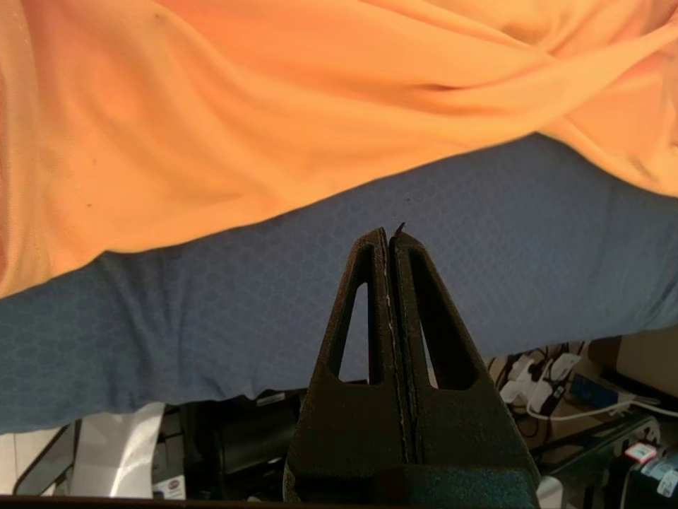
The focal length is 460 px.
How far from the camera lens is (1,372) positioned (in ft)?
0.56

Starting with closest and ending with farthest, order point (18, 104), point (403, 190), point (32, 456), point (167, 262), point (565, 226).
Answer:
point (18, 104)
point (167, 262)
point (403, 190)
point (565, 226)
point (32, 456)

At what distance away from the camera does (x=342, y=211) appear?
22.6 cm

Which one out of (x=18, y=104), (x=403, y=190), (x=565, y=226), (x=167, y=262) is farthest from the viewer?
(x=565, y=226)

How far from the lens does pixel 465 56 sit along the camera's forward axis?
0.727 feet

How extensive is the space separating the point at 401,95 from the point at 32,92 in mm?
143

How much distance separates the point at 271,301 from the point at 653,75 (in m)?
0.31

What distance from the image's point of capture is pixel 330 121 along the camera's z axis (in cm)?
19.0

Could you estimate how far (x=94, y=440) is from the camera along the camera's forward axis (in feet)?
1.69

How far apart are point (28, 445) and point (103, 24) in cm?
74.9

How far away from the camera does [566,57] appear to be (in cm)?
26.4

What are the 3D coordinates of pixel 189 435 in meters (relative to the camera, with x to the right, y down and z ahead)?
(-0.201, 0.244, 0.620)

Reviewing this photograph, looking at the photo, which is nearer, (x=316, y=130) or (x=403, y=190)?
(x=316, y=130)

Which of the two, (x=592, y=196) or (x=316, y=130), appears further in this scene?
(x=592, y=196)

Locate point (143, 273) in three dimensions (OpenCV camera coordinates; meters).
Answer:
(-0.075, 0.008, 0.179)

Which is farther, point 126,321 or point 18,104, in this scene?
point 126,321

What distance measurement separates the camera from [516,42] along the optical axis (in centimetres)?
23.9

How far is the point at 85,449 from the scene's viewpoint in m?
0.51

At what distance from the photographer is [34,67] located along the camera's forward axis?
12.1cm

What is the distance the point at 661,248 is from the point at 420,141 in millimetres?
307

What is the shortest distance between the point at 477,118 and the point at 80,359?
21.3cm

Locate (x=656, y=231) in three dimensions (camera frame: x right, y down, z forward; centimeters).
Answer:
(27.1, -2.0, 38.6)

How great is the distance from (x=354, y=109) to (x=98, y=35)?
0.315ft
